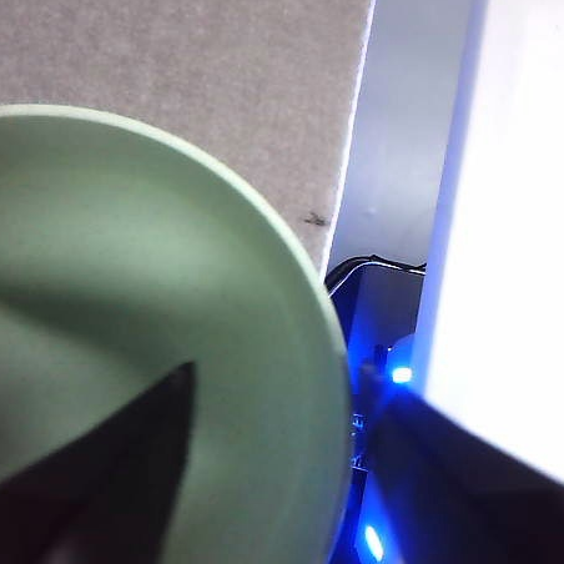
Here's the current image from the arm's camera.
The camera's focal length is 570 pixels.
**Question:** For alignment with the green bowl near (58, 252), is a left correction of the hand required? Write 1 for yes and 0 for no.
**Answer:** 1

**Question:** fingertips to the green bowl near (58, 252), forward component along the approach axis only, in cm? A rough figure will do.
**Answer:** The green bowl near (58, 252): 6 centimeters.

